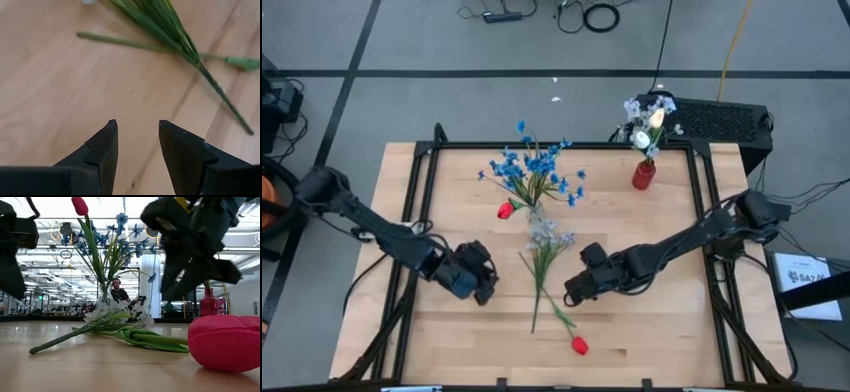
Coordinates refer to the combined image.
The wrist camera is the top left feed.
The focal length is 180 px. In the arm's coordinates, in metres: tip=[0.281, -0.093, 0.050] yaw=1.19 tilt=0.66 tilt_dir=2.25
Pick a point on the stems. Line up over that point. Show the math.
Stems: pixel (163, 22)
Where the gripper would land: (111, 132)
Error right in the picture ≈ 0.052 m
Error up in the picture ≈ 0.117 m
Picture right, in the arm's axes = (cos(yaw), sin(yaw)) = (cos(1.19), sin(1.19)) = (0.372, 0.928)
Picture up, in the arm's axes = (-sin(yaw), cos(yaw)) = (-0.928, 0.372)
Move = error right · picture right + error up · picture up = 0.052 · (0.372, 0.928) + 0.117 · (-0.928, 0.372) = (-0.089, 0.092) m
Target = tip + move = (0.281, -0.093) + (-0.089, 0.092) = (0.192, -0.001) m
Distance to move = √((-0.089)² + 0.092²) = 0.128 m
Lined up before moving (within 0.02 m)? 0.128 ≥ 0.02, so no
